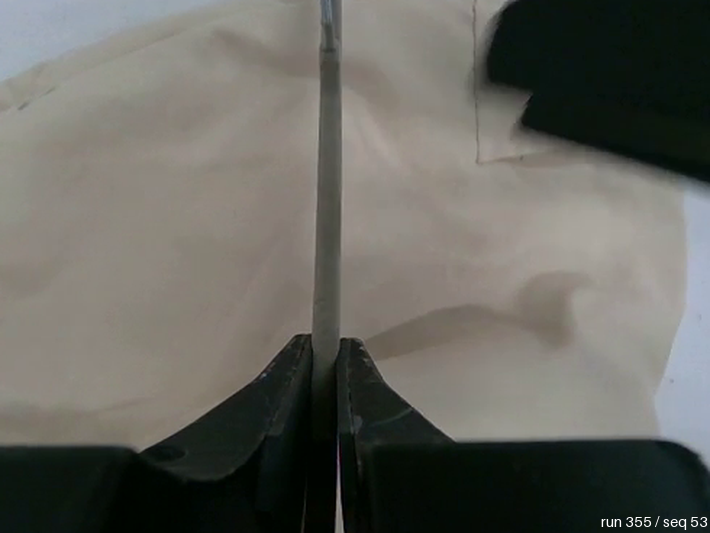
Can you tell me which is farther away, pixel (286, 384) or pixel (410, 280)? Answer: Pixel (410, 280)
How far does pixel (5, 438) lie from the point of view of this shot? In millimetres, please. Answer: About 270 millimetres
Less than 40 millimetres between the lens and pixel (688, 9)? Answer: No
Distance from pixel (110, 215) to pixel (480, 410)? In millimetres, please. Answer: About 215 millimetres
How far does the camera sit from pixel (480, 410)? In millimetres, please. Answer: About 297 millimetres
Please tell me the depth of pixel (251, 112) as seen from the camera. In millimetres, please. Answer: About 296 millimetres
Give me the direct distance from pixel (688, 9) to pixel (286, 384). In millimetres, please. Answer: About 87 millimetres
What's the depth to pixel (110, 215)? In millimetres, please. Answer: About 286 millimetres
